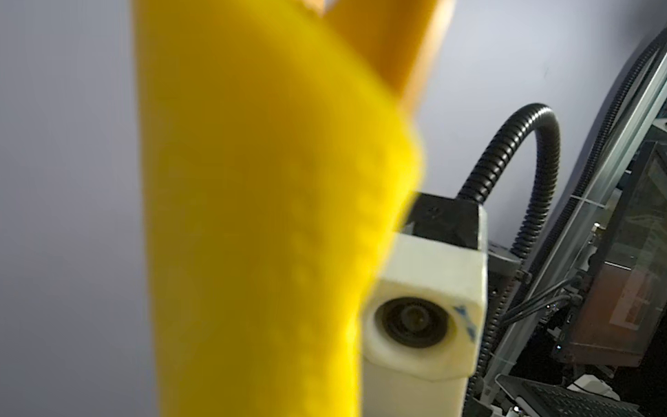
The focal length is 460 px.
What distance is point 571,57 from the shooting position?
662 mm

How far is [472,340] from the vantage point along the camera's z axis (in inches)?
5.32

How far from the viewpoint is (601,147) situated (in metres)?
0.667

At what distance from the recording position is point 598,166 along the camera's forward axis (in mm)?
662

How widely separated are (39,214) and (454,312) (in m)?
0.640

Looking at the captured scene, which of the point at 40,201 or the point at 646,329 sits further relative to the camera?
the point at 646,329

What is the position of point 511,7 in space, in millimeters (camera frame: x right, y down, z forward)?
(216, -230, 645)

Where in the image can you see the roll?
(252, 286)

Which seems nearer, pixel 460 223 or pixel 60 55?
pixel 460 223

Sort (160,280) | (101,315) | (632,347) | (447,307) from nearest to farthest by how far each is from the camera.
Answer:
(160,280)
(447,307)
(101,315)
(632,347)

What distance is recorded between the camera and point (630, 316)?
25.50 inches

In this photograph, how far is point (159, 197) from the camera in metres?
0.059

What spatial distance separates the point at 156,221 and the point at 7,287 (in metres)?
0.707

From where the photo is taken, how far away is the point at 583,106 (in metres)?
0.671

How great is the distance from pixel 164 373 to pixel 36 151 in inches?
25.73

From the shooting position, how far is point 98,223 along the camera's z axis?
607 mm

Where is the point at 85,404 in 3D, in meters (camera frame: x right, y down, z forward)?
(-0.373, 0.275, 0.633)

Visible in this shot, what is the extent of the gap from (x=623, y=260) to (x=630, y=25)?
0.949ft
